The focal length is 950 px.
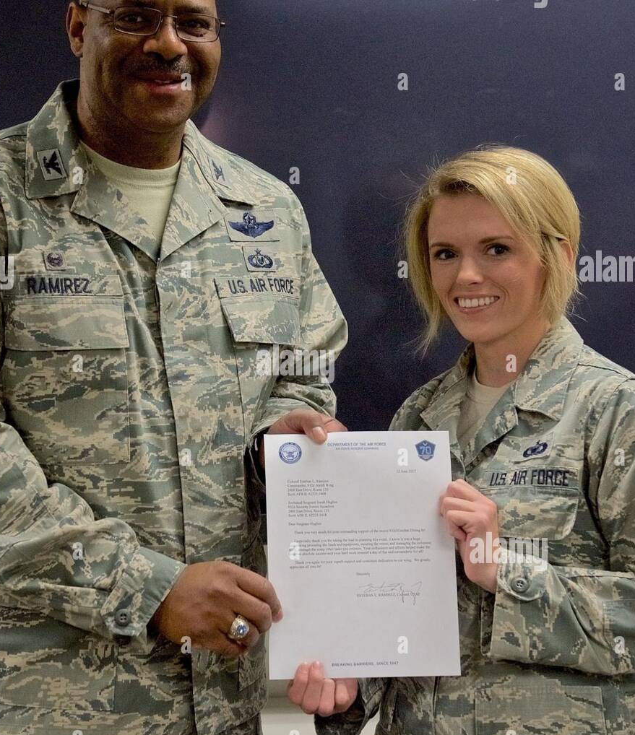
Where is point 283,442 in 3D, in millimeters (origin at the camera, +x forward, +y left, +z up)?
(1540, 55, -122)

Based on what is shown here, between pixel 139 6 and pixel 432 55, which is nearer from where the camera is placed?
pixel 139 6

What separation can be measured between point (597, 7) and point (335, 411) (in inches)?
45.6

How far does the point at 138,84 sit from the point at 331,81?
78 cm

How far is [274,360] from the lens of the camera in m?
1.73

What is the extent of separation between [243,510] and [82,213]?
578 millimetres

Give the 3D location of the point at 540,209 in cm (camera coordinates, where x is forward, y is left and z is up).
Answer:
(156, -36, 25)

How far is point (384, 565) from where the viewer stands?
1531mm

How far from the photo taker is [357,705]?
1582mm

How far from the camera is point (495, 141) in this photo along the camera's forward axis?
2.30 meters

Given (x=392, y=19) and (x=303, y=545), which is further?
(x=392, y=19)

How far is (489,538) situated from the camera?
57.7 inches

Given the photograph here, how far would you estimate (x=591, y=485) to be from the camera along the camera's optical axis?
4.84ft

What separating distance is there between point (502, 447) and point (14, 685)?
871 millimetres

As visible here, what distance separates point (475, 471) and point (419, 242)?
1.39 ft

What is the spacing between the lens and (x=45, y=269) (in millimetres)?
1558

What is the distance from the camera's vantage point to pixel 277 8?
2.24m

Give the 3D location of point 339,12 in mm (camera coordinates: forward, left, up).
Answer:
(2254, -52, 830)

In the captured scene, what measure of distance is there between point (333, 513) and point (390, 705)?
0.35 metres

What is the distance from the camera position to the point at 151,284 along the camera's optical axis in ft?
5.37

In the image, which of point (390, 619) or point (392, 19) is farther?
point (392, 19)
